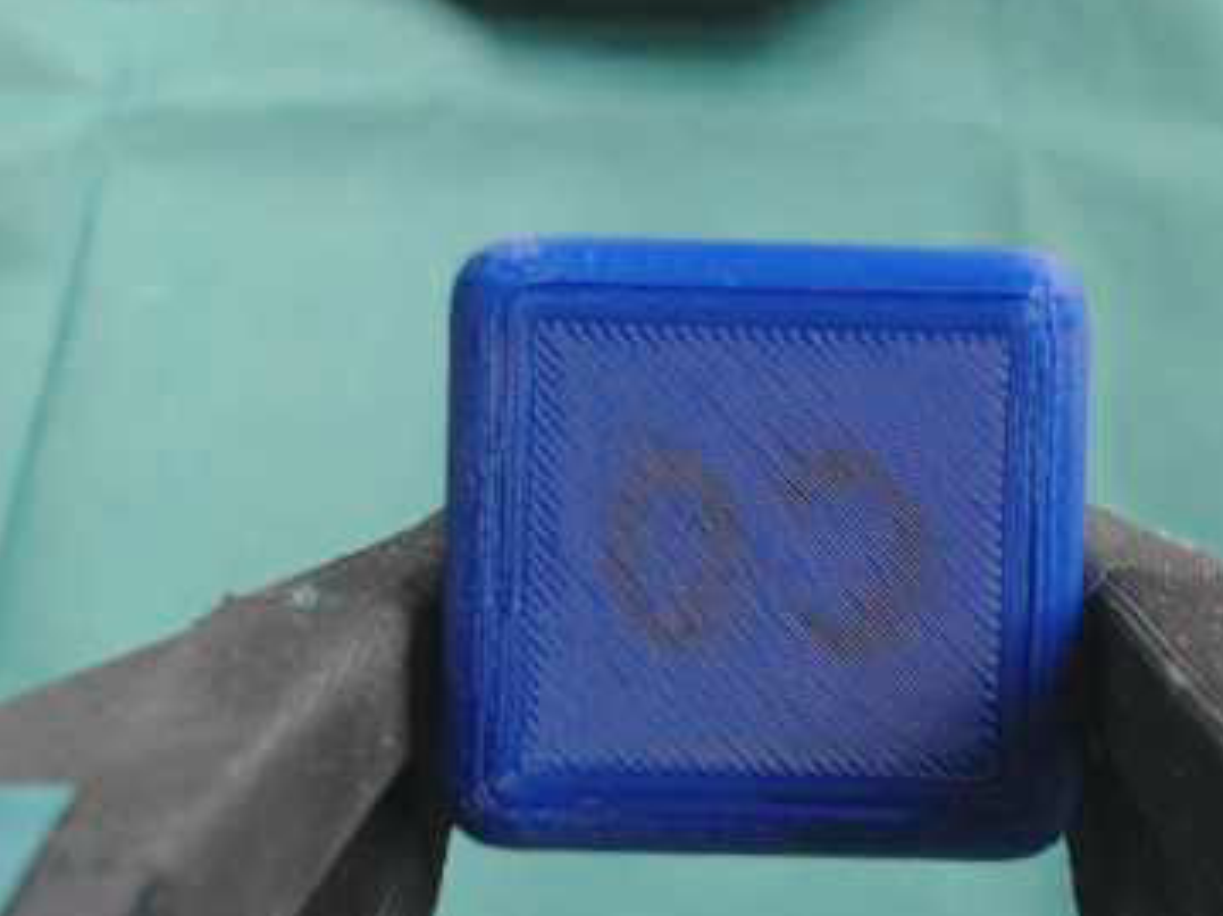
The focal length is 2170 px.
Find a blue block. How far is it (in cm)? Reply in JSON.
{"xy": [662, 655], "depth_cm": 15.4}
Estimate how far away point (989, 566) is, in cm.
15.2
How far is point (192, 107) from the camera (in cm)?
56.6
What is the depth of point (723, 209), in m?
0.550
